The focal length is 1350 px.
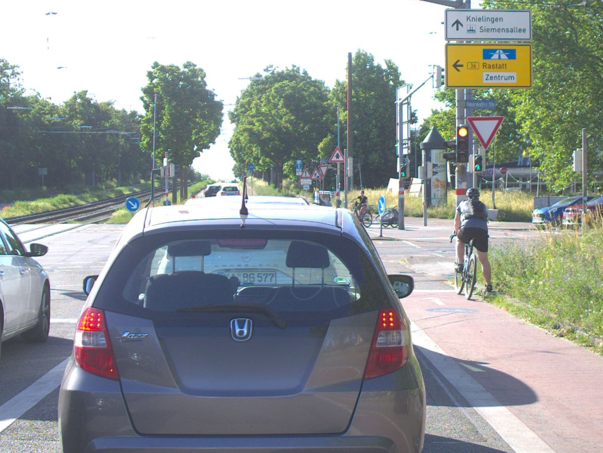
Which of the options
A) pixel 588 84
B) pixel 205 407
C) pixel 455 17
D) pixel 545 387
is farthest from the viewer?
pixel 588 84

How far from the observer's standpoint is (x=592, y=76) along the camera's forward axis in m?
76.7

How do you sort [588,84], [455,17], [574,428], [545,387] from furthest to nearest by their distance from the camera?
[588,84]
[455,17]
[545,387]
[574,428]

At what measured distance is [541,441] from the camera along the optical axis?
29.1ft

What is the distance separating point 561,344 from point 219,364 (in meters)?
9.54

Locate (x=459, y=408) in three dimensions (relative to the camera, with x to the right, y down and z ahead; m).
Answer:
(1.19, 1.36, 10.13)

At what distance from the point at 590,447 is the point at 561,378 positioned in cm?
329

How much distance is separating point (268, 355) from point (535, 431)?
3.75 meters

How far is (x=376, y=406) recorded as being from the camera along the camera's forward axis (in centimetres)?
577

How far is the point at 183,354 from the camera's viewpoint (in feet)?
18.2

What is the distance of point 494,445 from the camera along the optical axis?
8619mm

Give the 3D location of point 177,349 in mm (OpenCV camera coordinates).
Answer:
(-528, 519, 5737)

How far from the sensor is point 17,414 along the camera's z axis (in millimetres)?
9591

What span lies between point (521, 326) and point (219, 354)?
1124 cm

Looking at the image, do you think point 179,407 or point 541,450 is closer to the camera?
point 179,407

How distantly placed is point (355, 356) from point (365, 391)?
154 millimetres

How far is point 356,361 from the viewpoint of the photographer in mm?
5774

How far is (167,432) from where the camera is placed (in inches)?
225

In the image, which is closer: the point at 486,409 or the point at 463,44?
the point at 486,409

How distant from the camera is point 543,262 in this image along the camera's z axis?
65.4 ft

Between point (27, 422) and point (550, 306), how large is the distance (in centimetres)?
1020

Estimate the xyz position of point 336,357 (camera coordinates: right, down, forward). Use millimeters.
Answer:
(149, 557, 5763)

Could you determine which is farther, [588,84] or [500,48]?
[588,84]
